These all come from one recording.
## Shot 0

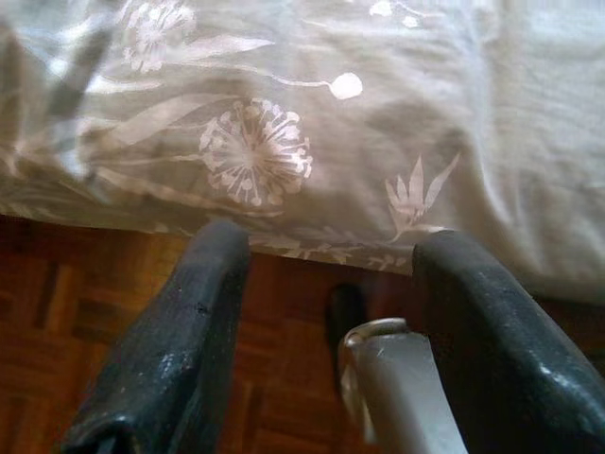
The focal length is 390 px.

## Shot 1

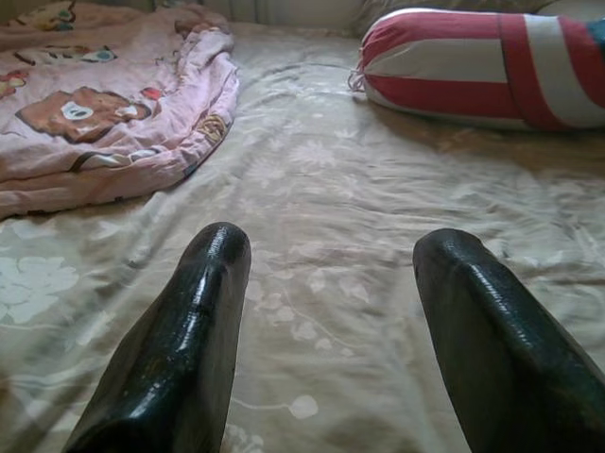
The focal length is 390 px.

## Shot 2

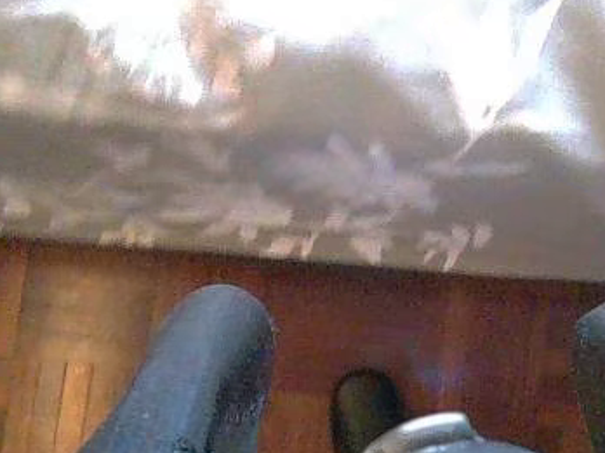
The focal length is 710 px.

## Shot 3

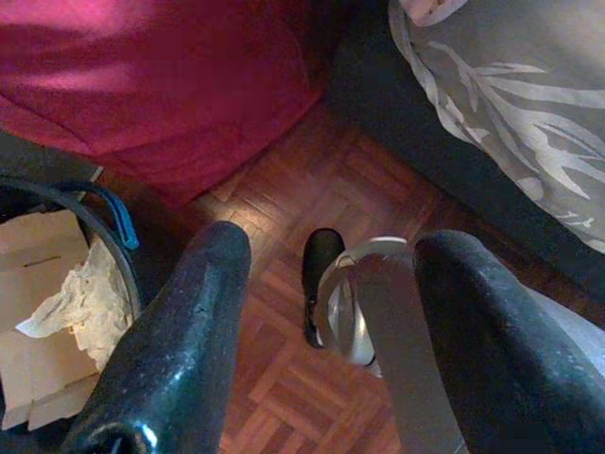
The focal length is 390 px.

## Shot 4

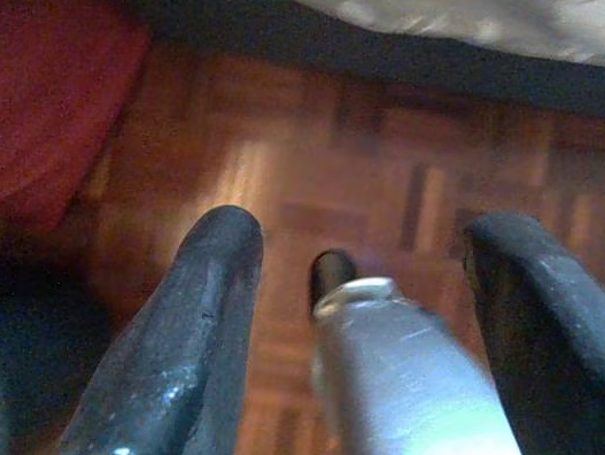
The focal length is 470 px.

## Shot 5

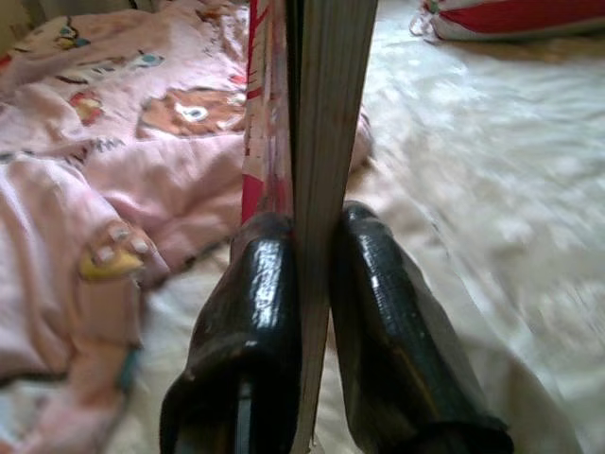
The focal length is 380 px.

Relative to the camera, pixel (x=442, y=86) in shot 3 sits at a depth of 0.367 m.
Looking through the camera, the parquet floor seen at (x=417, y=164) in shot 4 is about 0.686 m away.
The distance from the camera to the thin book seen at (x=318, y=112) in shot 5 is 0.076 m.
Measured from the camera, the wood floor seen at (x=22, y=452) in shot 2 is 0.690 m away.
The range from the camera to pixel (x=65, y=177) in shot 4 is 0.620 m.
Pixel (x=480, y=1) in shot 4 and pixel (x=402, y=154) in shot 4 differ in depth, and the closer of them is pixel (x=480, y=1) in shot 4.
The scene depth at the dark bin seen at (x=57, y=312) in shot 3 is 0.504 m.
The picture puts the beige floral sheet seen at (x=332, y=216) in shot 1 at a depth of 0.544 m.
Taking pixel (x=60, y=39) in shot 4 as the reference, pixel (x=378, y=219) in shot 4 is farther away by 0.174 m.
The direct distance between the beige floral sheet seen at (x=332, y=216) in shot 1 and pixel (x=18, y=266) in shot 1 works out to 0.380 m.
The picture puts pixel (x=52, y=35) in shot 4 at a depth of 0.505 m.
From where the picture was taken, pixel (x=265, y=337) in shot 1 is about 0.377 m away.
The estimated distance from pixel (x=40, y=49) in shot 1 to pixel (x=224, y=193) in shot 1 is 0.757 m.
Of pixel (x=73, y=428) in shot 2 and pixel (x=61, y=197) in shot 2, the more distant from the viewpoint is pixel (x=73, y=428) in shot 2.
